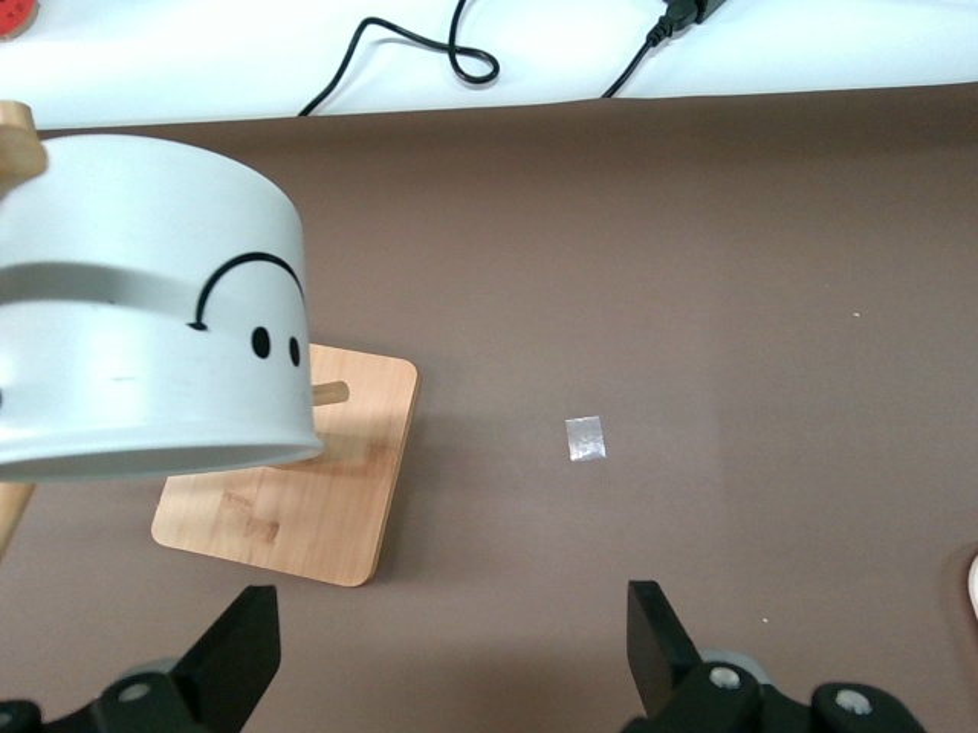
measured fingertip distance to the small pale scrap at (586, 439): 26 centimetres
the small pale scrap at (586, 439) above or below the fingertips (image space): above
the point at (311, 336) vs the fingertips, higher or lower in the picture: higher
